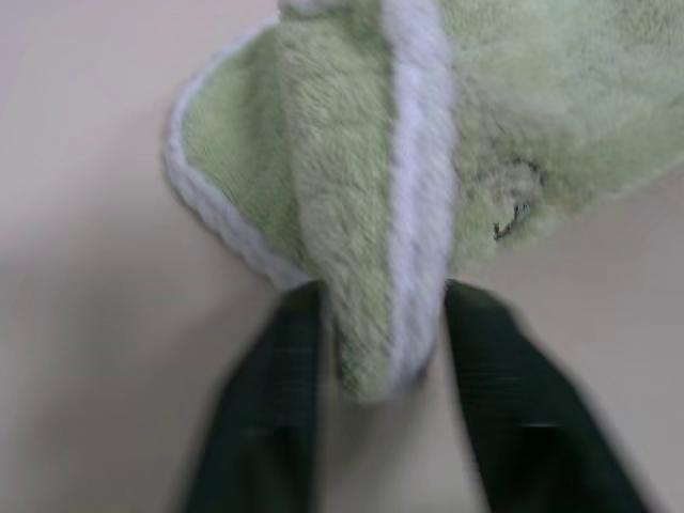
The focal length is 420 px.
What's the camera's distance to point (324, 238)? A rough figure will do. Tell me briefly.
Around 83 millimetres.
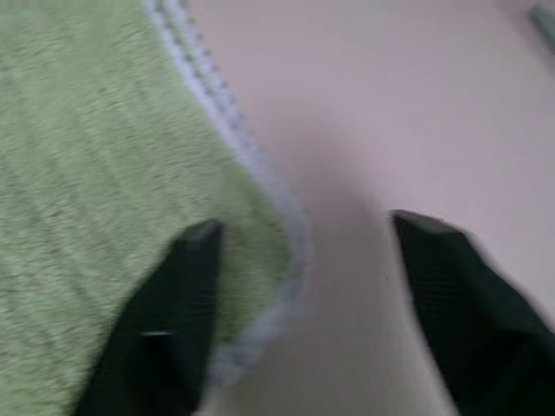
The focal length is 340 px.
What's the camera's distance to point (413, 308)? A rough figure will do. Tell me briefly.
Around 89 millimetres.
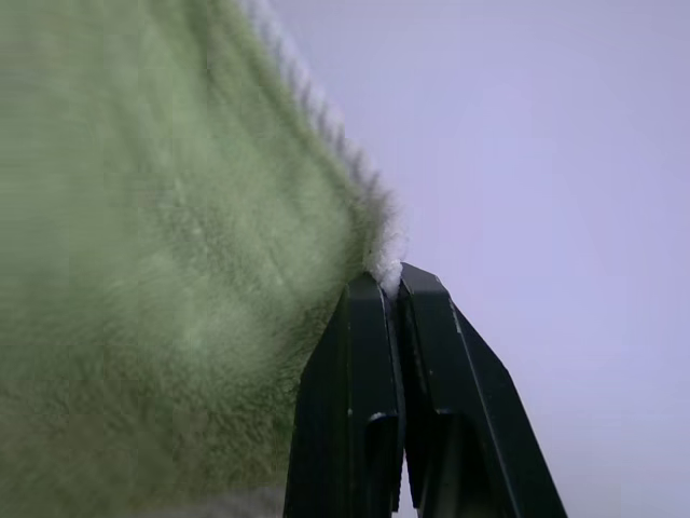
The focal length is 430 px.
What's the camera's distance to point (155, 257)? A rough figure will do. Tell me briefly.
Around 102 millimetres.
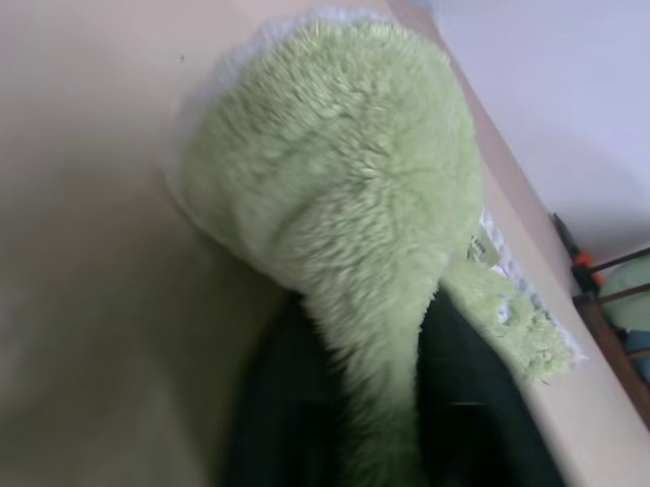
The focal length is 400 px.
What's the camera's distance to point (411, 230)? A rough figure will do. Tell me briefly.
Around 64 millimetres.
